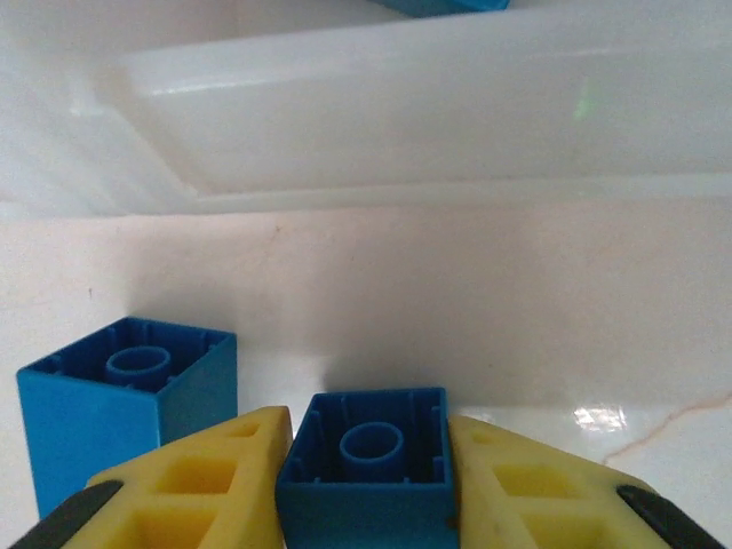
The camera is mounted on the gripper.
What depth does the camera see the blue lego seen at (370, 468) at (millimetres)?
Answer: approximately 83 millimeters
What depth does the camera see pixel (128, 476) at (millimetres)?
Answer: approximately 65 millimeters
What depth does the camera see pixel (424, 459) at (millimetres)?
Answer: approximately 92 millimeters
